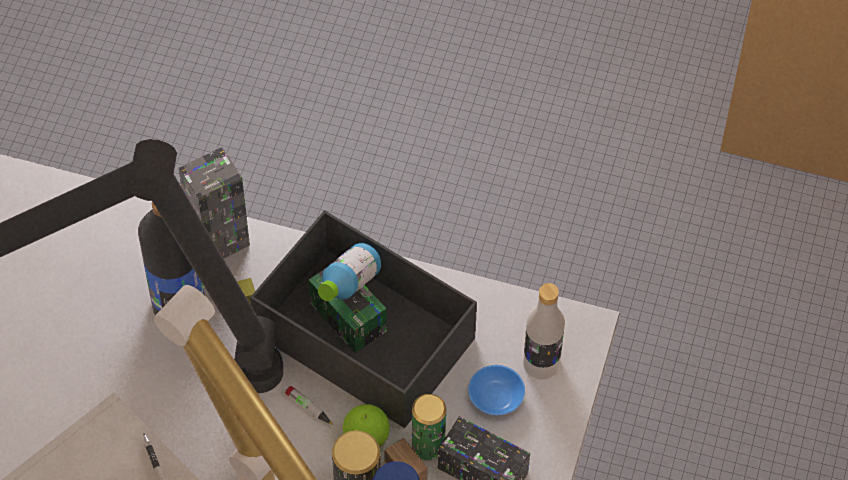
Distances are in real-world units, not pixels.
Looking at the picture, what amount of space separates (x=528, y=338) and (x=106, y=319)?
2.292 ft

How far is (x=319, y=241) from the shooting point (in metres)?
3.745

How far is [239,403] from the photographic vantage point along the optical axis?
320.5 centimetres

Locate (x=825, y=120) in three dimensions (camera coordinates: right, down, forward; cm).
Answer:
(81.0, -24.1, 459.8)

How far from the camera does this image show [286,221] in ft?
15.416

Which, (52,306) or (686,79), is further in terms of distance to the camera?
(686,79)

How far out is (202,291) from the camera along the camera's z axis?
3696mm

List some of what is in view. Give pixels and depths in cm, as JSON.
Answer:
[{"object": "can", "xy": [428, 426], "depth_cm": 349.4}, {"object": "box", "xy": [351, 314], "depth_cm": 364.7}]

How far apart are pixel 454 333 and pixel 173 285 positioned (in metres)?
0.451

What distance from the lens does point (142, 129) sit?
4816 mm

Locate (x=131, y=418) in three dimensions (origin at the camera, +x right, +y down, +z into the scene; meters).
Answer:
(-0.431, 0.263, 3.360)

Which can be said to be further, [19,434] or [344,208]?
[344,208]

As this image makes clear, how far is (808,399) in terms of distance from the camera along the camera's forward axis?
4491 millimetres

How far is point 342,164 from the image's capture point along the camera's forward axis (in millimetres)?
4773

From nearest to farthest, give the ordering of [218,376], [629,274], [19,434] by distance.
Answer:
1. [218,376]
2. [19,434]
3. [629,274]

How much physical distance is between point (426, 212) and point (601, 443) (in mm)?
629

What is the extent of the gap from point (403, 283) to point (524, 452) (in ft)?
1.215

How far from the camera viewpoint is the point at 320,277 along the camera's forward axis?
3683 mm
